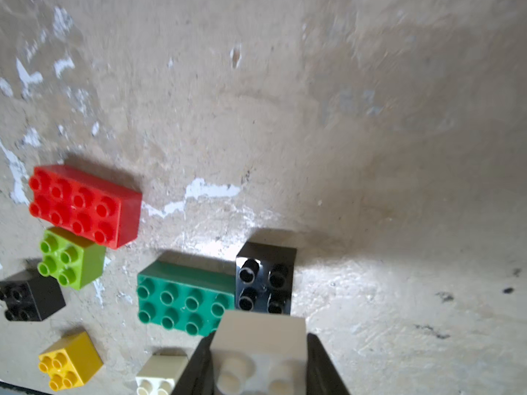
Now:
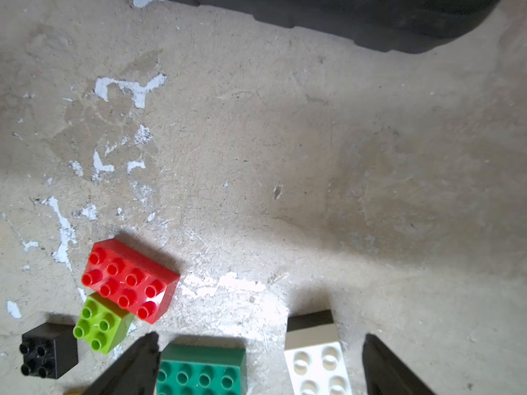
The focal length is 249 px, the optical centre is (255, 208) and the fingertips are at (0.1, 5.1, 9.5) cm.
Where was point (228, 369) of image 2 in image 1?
[219, 295]
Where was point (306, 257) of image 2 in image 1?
[285, 140]
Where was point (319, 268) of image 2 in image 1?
[302, 151]
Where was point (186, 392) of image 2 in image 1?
[171, 313]
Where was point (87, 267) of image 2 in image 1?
[33, 196]
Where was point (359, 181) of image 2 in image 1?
[345, 10]
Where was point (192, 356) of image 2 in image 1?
[173, 276]
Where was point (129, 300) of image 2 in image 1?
[83, 225]
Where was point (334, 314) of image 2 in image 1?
[328, 207]
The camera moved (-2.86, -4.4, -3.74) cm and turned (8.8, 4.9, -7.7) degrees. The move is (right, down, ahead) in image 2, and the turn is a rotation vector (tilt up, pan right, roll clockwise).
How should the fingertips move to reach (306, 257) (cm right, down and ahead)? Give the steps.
Same point in image 1: (285, 140)
Lens distortion: small, but non-square pixels can throw off triangulation
Depth ≈ 17.6 cm
Right of the camera ≈ 3.6 cm
Down from the camera ≈ 3.3 cm
From the fingertips = (right, down, depth) - fingertips = (3.6, 3.3, 17.6) - (0.1, 5.1, 9.5) = (3.5, -1.8, 8.1) cm
Between the fingers? no
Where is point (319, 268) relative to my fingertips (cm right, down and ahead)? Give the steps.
Same point in image 1: (302, 151)
Lens distortion: small, but non-square pixels can throw off triangulation
Depth ≈ 17.5 cm
Right of the camera ≈ 4.5 cm
Down from the camera ≈ 3.9 cm
From the fingertips = (right, down, depth) - fingertips = (4.5, 3.9, 17.5) - (0.1, 5.1, 9.5) = (4.4, -1.2, 8.0) cm
Between the fingers? no
